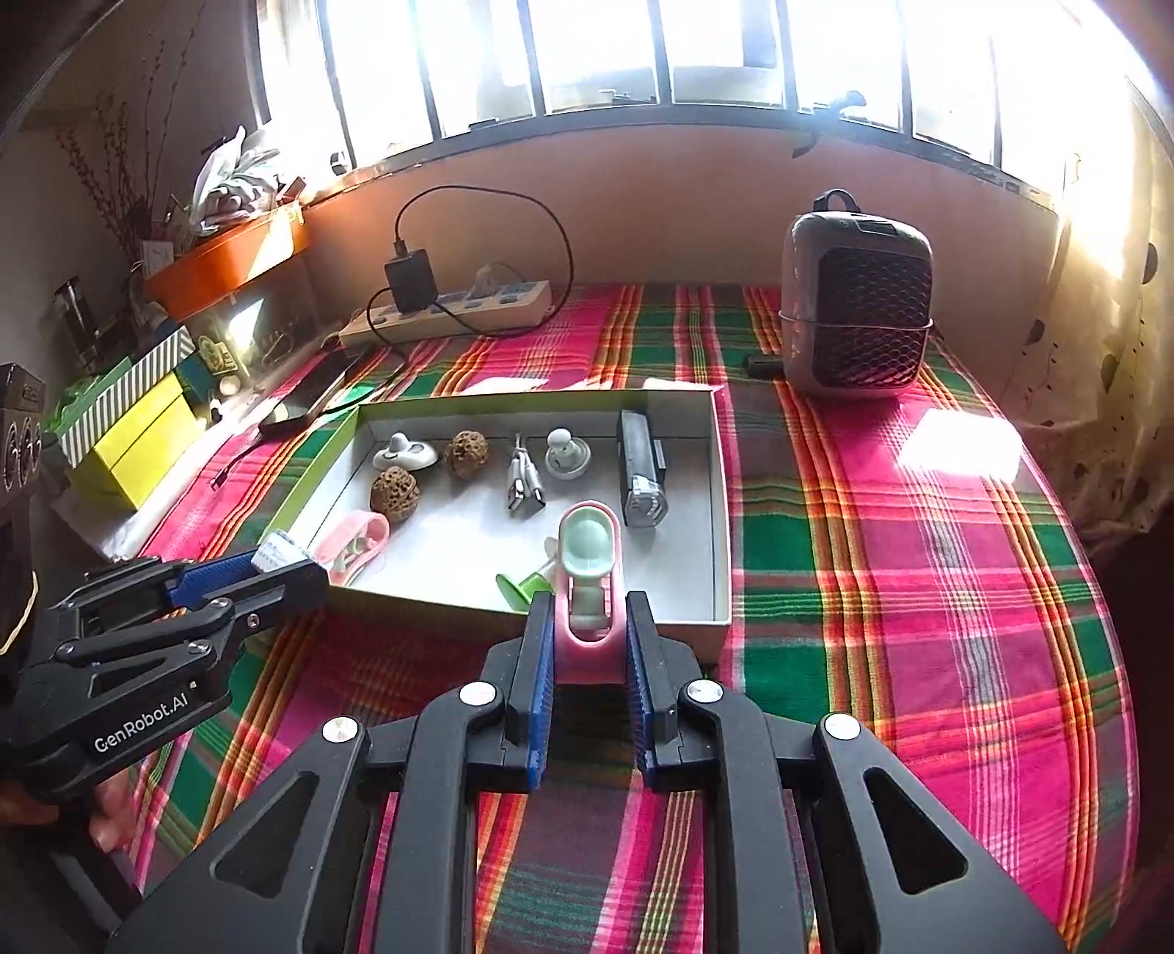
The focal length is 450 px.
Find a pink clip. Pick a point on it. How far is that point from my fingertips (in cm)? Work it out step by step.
Where the fingertips would meet: pixel (587, 616), depth ~ 12.9 cm
Pink clip: pixel (588, 657), depth ~ 10.5 cm
Forward = object depth - fingertip depth = 10.5 - 12.9 = -2.4 cm
Right of the fingertips ~ 0.0 cm
Down from the fingertips ~ 0.4 cm
Distance = sqrt(forward**2 + right**2 + down**2) = sqrt((-2.4)**2 + 0.0**2 + 0.4**2) = 2.4 cm
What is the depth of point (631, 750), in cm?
15.0
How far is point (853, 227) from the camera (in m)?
0.206
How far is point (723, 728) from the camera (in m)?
0.068
